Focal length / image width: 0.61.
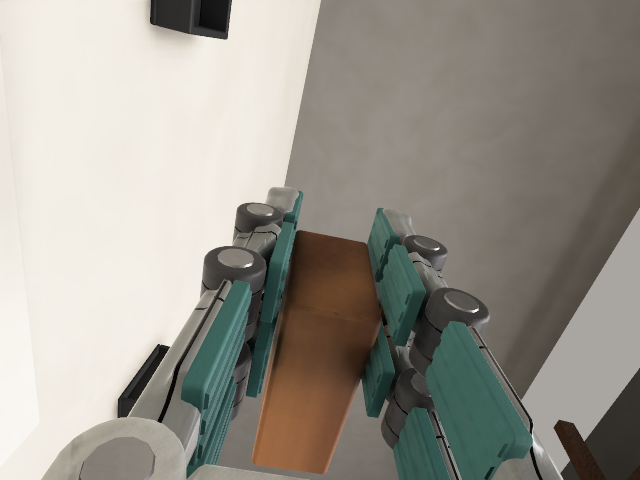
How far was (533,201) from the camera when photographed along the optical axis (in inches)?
159.92

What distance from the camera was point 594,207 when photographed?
4.025 meters

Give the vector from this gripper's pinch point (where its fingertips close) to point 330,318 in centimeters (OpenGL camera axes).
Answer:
(0.0, -1.0, 3.0)

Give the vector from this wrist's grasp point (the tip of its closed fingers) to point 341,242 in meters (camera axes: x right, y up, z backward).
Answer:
(0.005, 0.012, -0.008)

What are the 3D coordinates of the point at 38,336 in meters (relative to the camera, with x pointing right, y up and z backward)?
(-0.203, -0.070, -0.286)

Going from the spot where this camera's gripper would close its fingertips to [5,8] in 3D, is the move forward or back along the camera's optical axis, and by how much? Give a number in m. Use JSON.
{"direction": "forward", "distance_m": 0.049}

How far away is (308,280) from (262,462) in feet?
0.255

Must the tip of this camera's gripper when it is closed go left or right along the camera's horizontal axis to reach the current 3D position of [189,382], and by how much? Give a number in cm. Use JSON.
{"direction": "left", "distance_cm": 2.3}

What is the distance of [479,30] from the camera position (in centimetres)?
349.6

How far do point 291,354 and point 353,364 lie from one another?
0.066 ft

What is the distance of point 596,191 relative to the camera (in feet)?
12.988

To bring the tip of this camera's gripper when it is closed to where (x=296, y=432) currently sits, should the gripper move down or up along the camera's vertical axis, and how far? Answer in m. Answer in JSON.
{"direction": "down", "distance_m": 0.056}

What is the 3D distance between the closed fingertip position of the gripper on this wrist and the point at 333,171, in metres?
4.062

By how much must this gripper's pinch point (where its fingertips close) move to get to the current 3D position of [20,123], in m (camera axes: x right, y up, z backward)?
(-0.172, 0.079, -0.075)

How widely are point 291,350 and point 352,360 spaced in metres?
0.020

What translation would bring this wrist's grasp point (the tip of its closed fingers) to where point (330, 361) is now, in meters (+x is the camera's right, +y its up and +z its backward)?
(0.000, -0.026, 0.022)

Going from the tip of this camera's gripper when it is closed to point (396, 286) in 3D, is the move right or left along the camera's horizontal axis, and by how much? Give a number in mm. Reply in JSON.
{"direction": "right", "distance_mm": 19}

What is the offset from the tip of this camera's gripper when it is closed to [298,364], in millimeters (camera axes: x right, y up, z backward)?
(-10, -27, 21)

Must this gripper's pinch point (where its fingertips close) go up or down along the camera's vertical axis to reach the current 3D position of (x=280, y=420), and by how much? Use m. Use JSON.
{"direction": "down", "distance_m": 0.051}

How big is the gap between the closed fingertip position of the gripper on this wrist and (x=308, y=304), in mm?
31
